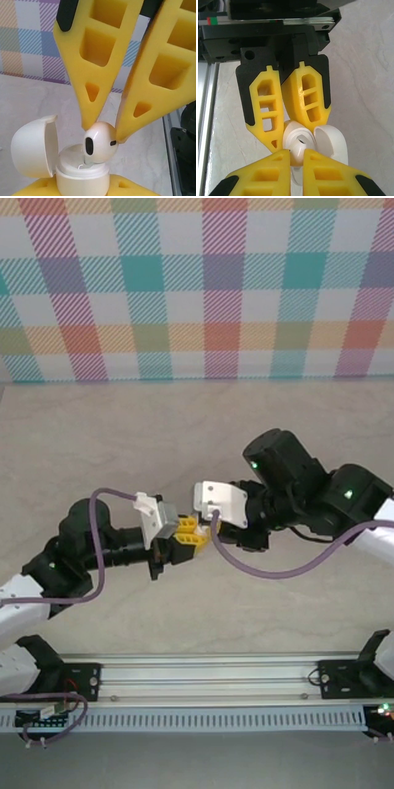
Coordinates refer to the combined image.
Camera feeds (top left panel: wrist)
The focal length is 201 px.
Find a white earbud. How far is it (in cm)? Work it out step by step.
Position in the image: (98, 145)
Edges: (100, 121), (100, 163)
Apparent size = 163 - 121 = 42 px
Real size ≈ 1.5 cm
Distance from the camera = focal length * real size / apparent size = 201 * 1.5 / 42 = 7.2 cm
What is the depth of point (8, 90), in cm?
66.5
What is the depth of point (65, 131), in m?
0.50
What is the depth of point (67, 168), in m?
0.07
